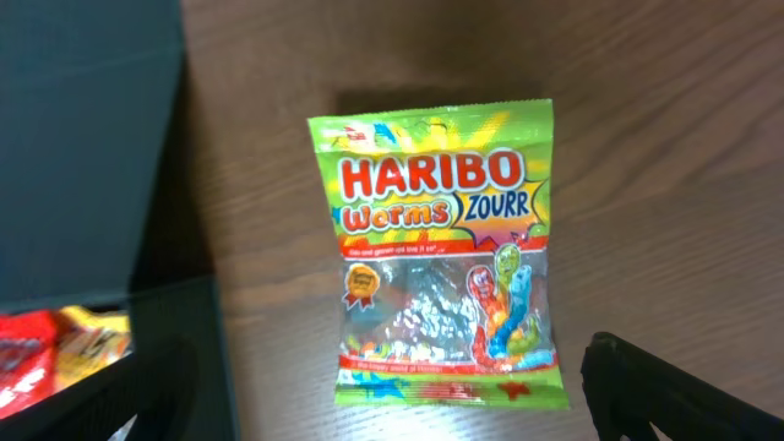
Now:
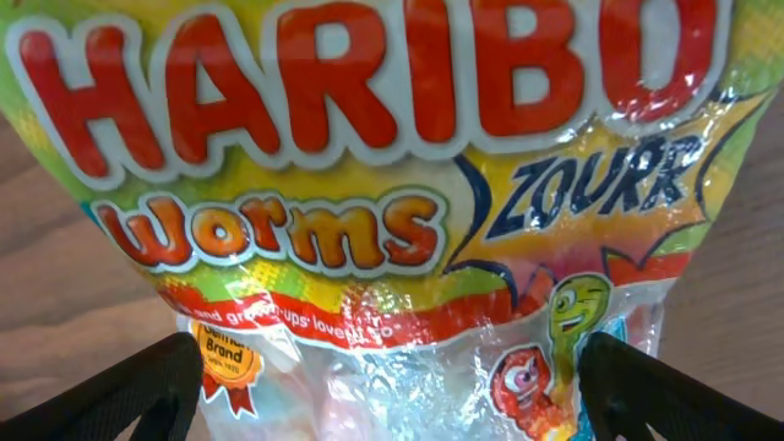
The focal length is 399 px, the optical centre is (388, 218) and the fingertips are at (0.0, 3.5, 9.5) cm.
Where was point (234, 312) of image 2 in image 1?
[377, 250]
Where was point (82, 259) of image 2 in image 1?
[306, 249]
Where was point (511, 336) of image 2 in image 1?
[475, 260]
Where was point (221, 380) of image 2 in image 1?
[358, 296]
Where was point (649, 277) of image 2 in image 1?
[532, 247]
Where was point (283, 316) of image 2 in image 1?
[395, 250]
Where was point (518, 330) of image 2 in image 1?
[478, 258]
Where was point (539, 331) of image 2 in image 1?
[489, 263]
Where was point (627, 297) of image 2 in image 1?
[527, 258]
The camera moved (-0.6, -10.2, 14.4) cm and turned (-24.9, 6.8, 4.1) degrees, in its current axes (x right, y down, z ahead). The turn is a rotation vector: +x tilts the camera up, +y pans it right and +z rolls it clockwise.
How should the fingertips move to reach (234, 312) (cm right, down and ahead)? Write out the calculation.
Same point in image 1: (377, 250)
Lens distortion: small
With the camera's turn undone = (377, 250) rotated by (24.9, -6.8, -4.1) degrees = (322, 72)
Disparity in y = 72 - 312 = -240 px
Pixels from centre = 72 - 218 = -146 px
Depth = (focal length * move down - pixels from centre * move ahead) / disparity = (399 * (-10.2) - (-146) * 14.4) / (-240) = (-4069.8 - (-2102.4)) / (-240) = -1967.4 / (-240) = 8.2 cm
Right of the camera = (x - centre x) * depth / focal length = (234 - 388) * 8.2 / 399 = -3.2 cm
Down from the camera = (y - centre y) * depth / focal length = (312 - 218) * 8.2 / 399 = 1.9 cm
Offset = (right, down, depth) - fingertips = (-3.2, 1.9, 8.2) - (0.0, 3.5, 9.5) = (-3.2, -1.6, -1.3) cm
Between the fingers? no
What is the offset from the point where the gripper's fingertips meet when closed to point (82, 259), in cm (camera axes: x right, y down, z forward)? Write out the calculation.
Same point in image 1: (306, 249)
Lens distortion: small
With the camera's turn undone = (306, 249) rotated by (24.9, -6.8, -4.1) degrees = (244, 76)
Disparity in y = 76 - 259 = -183 px
Pixels from centre = 76 - 218 = -142 px
Depth = (focal length * move down - pixels from centre * move ahead) / disparity = (399 * (-10.2) - (-142) * 14.4) / (-183) = (-4069.8 - (-2044.8)) / (-183) = -2025 / (-183) = 11.1 cm
Right of the camera = (x - centre x) * depth / focal length = (82 - 388) * 11.1 / 399 = -8.5 cm
Down from the camera = (y - centre y) * depth / focal length = (259 - 218) * 11.1 / 399 = 1.1 cm
Offset = (right, down, depth) - fingertips = (-8.5, 1.1, 11.1) - (0.0, 3.5, 9.5) = (-8.5, -2.4, 1.6) cm
Between the fingers? no
